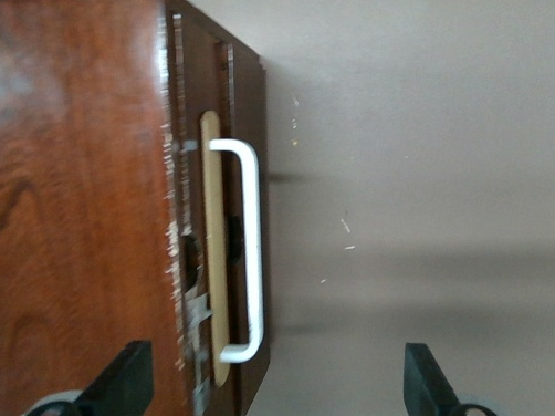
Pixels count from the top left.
Input: What distance is the white handle near <232, 352> from the robot's fingertips?
Output: 17.0cm
